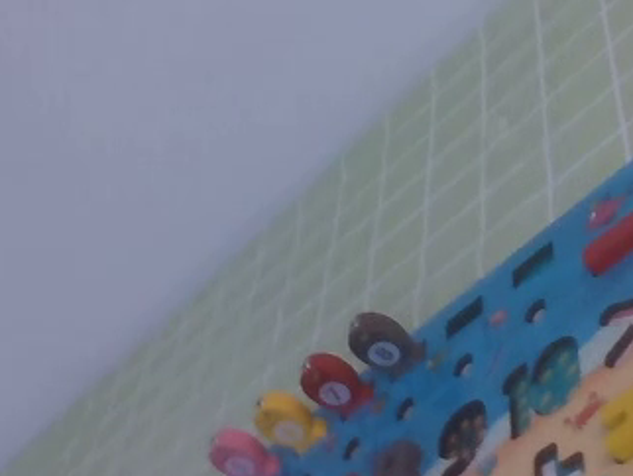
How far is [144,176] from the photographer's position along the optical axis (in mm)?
770

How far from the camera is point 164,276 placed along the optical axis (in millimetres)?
812

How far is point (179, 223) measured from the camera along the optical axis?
0.788m

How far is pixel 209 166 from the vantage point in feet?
2.505

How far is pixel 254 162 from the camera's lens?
0.761 metres

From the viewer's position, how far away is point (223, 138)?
0.752 m

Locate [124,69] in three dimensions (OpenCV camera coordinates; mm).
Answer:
(-117, -103, 729)

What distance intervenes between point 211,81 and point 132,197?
10.1 centimetres

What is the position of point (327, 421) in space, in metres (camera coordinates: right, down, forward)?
(0.005, 0.088, 0.569)

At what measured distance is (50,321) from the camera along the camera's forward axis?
83.7 cm

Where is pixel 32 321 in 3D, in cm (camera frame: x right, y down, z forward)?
(-19.6, 5.8, 83.7)

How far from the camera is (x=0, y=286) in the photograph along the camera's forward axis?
821mm

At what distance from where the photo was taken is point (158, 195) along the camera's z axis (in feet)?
2.550
